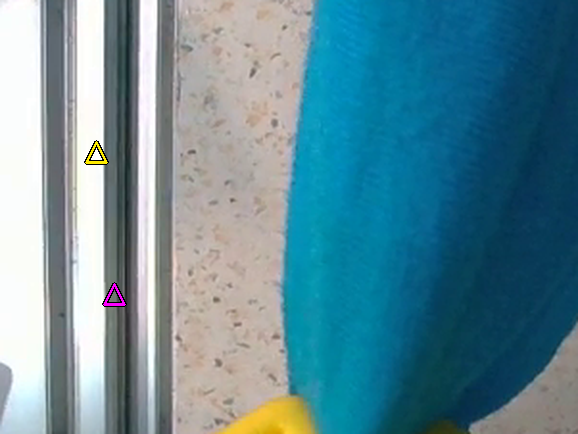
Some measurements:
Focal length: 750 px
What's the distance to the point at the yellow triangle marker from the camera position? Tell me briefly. About 9.0 inches from the camera.
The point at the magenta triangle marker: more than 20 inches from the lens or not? no
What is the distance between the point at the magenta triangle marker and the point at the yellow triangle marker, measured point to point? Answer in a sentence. They're about 1.7 inches apart.
